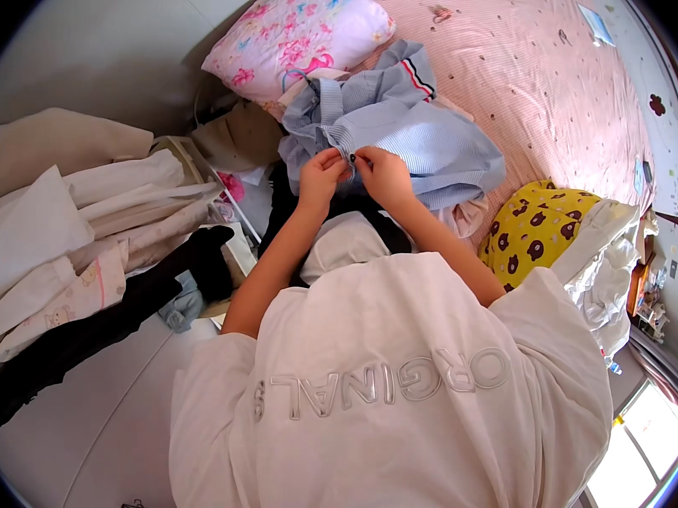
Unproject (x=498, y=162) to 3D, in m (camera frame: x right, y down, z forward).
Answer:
(0.346, -0.202, 0.463)

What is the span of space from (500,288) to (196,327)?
0.90 m

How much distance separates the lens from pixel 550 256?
15.38 inches

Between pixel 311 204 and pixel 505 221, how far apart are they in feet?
1.79

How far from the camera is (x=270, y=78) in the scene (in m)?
0.47

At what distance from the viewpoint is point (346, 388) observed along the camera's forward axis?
6.49 inches

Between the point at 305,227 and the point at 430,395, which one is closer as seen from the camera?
the point at 430,395

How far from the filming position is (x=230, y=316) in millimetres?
331

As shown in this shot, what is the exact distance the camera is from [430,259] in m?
0.24

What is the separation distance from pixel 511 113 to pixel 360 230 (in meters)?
0.67

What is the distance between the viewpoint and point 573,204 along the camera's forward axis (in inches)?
15.46

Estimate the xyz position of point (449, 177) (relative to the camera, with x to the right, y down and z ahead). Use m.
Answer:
(0.227, -0.161, 0.489)

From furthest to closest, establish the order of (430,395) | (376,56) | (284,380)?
1. (376,56)
2. (284,380)
3. (430,395)

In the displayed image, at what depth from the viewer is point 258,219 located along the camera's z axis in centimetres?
115.1

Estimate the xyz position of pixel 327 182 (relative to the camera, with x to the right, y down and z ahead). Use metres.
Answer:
(-0.016, -0.101, 0.361)

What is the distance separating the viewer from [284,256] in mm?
347

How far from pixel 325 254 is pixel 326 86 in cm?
36.2

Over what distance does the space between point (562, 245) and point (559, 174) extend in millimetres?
507

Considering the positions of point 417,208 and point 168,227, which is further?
point 168,227

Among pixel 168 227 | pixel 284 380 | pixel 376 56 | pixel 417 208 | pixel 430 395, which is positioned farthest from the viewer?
pixel 376 56

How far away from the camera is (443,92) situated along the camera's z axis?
1.831 feet

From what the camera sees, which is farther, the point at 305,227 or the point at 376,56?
the point at 376,56

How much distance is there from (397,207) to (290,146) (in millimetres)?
368
